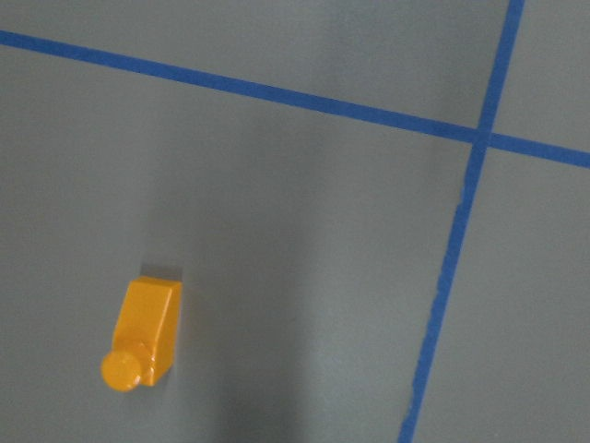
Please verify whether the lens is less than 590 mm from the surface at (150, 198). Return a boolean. true
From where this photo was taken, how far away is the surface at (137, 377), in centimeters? 26.7 cm
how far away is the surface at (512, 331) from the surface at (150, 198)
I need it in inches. 10.8 in
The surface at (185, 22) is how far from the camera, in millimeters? 296 mm
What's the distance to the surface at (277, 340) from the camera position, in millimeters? 311 mm
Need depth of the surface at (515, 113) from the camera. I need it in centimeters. 28.5 cm
